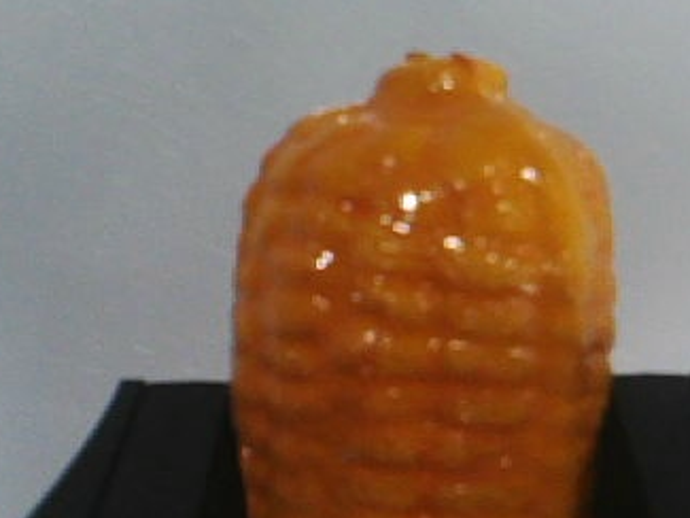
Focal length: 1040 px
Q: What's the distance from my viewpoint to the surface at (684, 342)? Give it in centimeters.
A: Approx. 17.9 centimeters
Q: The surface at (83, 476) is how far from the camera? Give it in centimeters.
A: Approx. 9.6 centimeters
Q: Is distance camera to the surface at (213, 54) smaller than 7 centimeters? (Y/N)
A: N
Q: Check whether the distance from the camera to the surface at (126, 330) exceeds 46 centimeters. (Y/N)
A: N
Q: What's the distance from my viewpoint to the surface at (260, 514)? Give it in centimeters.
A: Approx. 10.3 centimeters
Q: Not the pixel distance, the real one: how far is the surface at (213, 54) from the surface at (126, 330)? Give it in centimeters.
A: Approx. 5.0 centimeters
